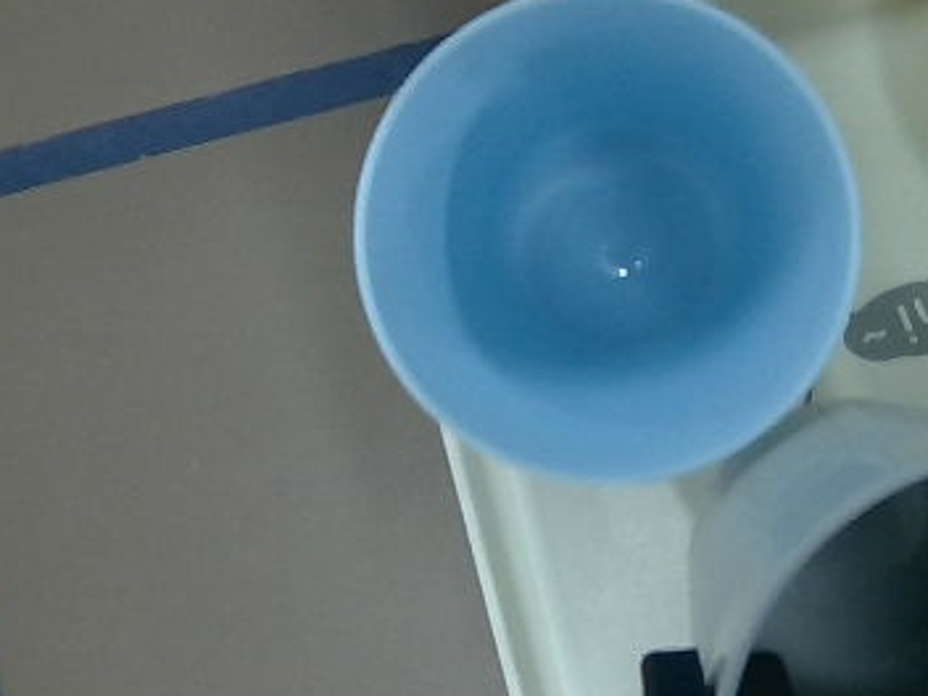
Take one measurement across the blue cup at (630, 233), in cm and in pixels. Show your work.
Actual size ≈ 7.8 cm
Edges: (357, 233), (858, 233)
Apparent size = 858 - 357 = 501 px
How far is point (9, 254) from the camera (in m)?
0.274
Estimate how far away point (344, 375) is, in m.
0.273
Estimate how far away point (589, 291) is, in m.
0.265
